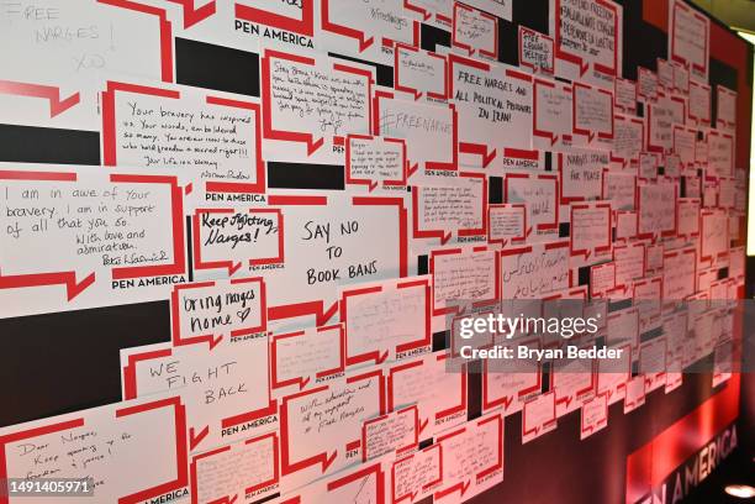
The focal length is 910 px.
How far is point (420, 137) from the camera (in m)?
1.722
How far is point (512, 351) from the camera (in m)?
1.982
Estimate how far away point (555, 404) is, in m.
2.118
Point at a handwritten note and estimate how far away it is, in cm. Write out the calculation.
Pixel: (209, 386)
Opposite edges: (125, 366), (270, 400)
Span in pixels = √((270 - 125)² + (400 - 366)²) = 149 px
Physical span ≈ 24.0 cm
Depth = focal length · physical span / span in pixels = 910 · 24.0 / 149 = 146.6 cm
